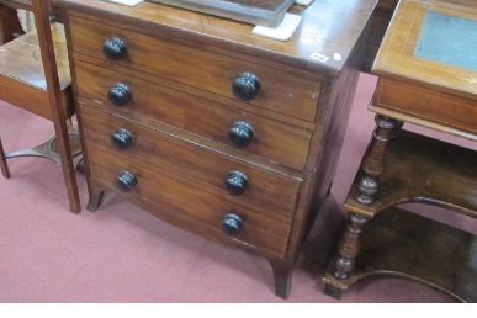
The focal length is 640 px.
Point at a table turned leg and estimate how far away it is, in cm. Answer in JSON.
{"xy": [365, 200], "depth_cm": 171.9}
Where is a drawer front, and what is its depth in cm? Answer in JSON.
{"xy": [199, 69], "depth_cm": 160.1}
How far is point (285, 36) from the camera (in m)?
1.508
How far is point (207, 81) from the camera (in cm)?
160.9
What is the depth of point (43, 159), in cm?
251.7
